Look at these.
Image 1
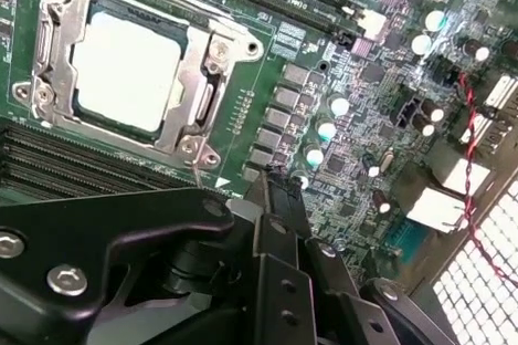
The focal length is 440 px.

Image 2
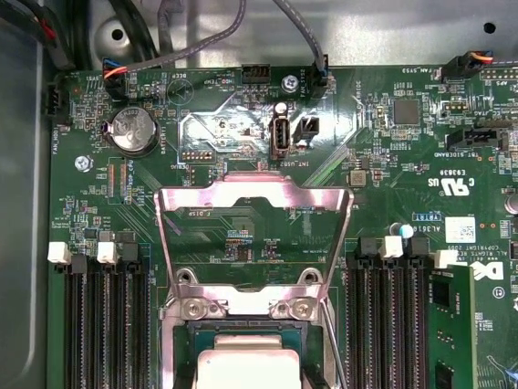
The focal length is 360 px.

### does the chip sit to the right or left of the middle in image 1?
Left.

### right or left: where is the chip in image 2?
Right.

